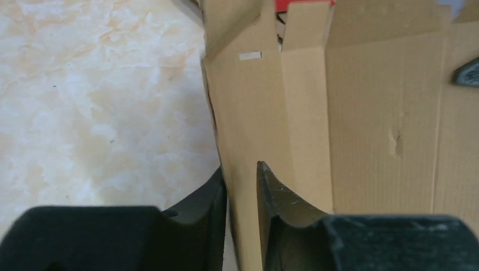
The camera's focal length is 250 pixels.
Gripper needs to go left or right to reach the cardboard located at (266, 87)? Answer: right
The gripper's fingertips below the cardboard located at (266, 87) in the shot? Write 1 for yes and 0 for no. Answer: 1
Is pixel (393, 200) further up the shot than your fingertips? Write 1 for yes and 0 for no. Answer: 0
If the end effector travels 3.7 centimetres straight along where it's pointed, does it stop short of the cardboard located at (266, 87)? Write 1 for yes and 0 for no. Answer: 1
